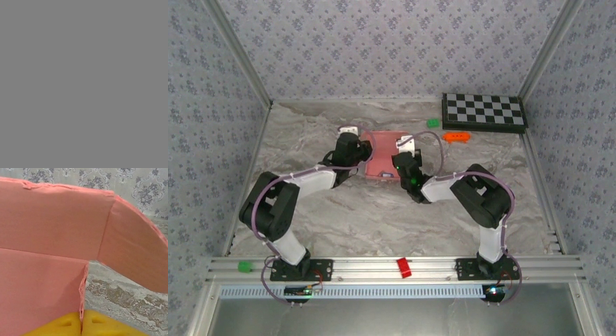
[INFO] the spot at pixel (85, 243) camera depth: 87 mm
[INFO] the spot at pixel (14, 328) distance from lens: 120 mm
[INFO] camera proximity the spot at pixel (134, 325) vs the spot at pixel (139, 263): the spot at pixel (139, 263)
[INFO] viewer distance to the spot at pixel (5, 210): 82 mm
[INFO] straight-line distance the spot at pixel (139, 263) to the spot at pixel (134, 325): 165 mm
[INFO] the spot at pixel (154, 331) or the spot at pixel (146, 188) nearer camera: the spot at pixel (154, 331)
